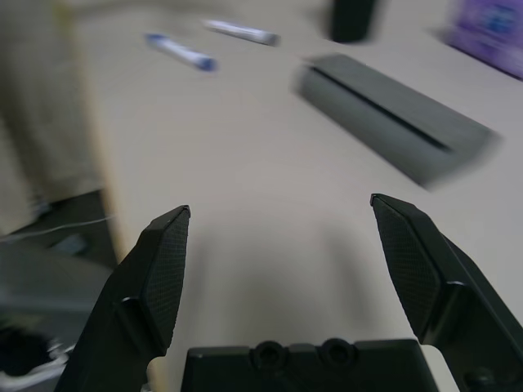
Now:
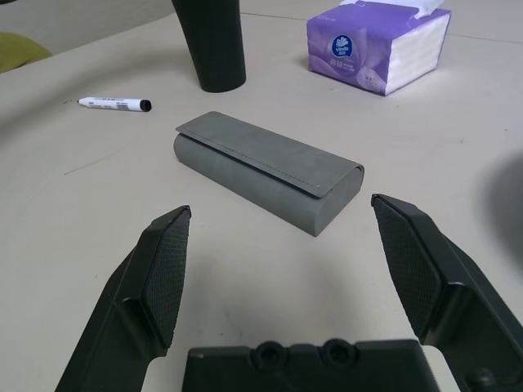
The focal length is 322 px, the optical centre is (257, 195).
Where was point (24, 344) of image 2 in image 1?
[149, 197]
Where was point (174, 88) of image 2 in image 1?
[300, 31]
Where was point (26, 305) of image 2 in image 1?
[152, 171]
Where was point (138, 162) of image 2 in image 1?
[259, 85]
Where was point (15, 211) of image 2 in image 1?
[147, 99]
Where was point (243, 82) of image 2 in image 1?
[373, 39]
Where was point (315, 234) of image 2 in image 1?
[428, 185]
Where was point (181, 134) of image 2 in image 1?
[310, 67]
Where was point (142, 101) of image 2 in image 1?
[270, 35]
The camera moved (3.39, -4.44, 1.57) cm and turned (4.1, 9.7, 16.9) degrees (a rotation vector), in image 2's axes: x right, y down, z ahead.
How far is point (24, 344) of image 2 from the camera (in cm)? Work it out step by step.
In image 1: (149, 197)
Lens distortion: small
Without the rotation = (149, 197) rotated by (-4.1, -9.7, -16.9) degrees = (93, 263)
Disparity in y = 263 − 344 = -81 px
Pixels from centre = 263 − 195 = 68 px
Depth = (focal length × move down − pixels from centre × move ahead) / disparity = (322 × (-4.44) − 68 × 1.57) / (-81) = (-1429.68 − 106.76) / (-81) = -1536.44 / (-81) = 19.0 cm
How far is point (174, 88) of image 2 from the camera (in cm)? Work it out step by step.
In image 1: (300, 31)
Lens distortion: small
Without the rotation = (300, 31) rotated by (-4.1, -9.7, -16.9) degrees = (201, 61)
Disparity in x = 201 − 174 = 27 px
Pixels from centre = 201 − 257 = -56 px
Depth = (focal length × move right − pixels from centre × move ahead) / disparity = (322 × 3.39 − (-56) × 1.57) / 27 = (1091.58 − (-87.92)) / 27 = 1179.5 / 27 = 43.7 cm
